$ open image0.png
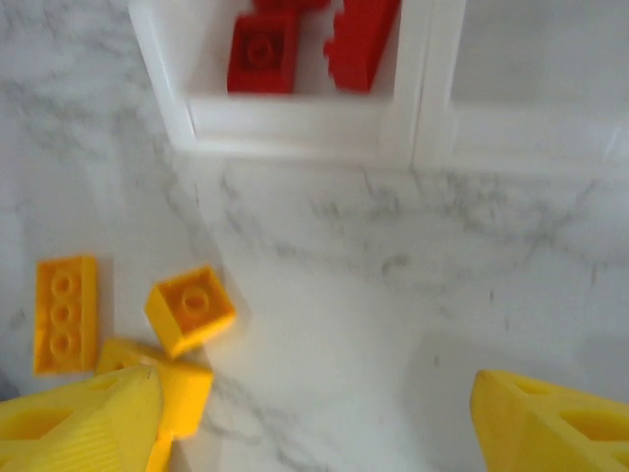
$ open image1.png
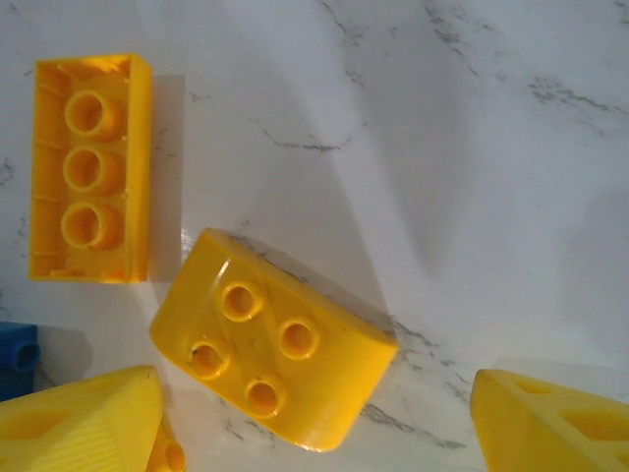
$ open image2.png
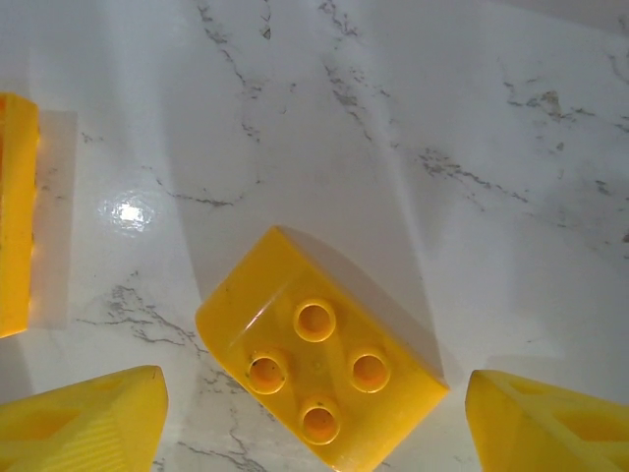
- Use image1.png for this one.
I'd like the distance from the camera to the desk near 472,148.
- 0.105 m
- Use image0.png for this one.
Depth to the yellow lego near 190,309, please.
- 0.189 m
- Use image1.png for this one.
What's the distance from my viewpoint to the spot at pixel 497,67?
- 0.104 m
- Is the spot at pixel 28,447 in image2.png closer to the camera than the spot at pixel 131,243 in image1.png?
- yes
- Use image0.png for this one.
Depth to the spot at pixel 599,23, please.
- 0.196 m
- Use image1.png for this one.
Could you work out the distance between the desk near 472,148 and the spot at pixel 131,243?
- 0.096 m
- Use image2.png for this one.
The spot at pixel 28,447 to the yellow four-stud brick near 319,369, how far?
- 0.055 m
